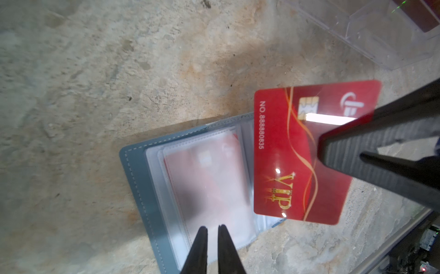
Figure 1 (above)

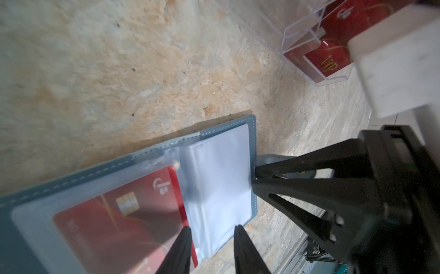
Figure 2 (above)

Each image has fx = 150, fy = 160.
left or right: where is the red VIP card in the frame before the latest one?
right
